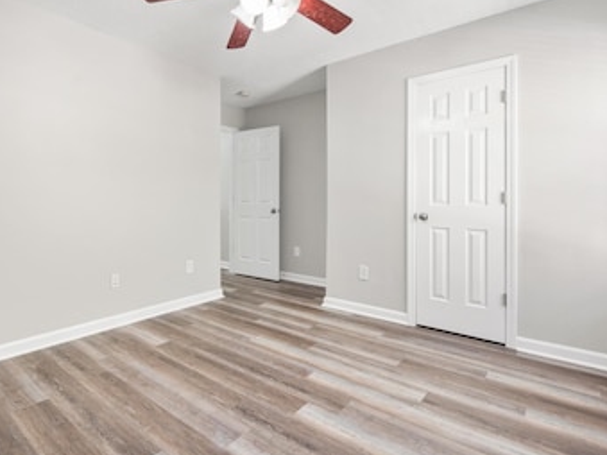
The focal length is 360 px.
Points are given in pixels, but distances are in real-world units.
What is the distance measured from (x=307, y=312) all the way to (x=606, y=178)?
237 centimetres

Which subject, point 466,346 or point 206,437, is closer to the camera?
point 206,437

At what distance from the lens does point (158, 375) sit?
7.10 feet

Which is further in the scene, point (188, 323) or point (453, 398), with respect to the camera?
point (188, 323)

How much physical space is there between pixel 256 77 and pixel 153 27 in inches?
56.0

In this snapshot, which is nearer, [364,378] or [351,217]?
[364,378]

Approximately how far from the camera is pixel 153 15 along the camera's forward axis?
242cm

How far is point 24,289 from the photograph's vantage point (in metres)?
2.29

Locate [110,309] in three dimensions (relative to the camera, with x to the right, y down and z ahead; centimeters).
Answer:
(-168, 68, 288)

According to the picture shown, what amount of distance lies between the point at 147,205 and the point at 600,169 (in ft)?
11.0

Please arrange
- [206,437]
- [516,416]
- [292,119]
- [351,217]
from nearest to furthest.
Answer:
[206,437], [516,416], [351,217], [292,119]

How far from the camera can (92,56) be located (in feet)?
8.45

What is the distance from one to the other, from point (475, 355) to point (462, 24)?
2.47 m

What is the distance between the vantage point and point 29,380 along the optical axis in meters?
1.96

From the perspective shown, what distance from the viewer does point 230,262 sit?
211 inches

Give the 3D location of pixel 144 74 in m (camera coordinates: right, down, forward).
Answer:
(-1.49, -1.40, 3.00)

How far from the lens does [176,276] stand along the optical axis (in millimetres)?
3478

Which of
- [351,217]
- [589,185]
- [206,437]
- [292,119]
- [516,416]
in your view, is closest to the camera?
[206,437]

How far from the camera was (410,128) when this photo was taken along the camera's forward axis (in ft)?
10.7

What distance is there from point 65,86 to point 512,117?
10.9 feet

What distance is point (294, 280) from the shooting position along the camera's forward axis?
195 inches

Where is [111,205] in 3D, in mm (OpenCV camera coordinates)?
(-1675, -200, 2843)

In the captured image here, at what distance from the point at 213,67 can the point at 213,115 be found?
500 mm
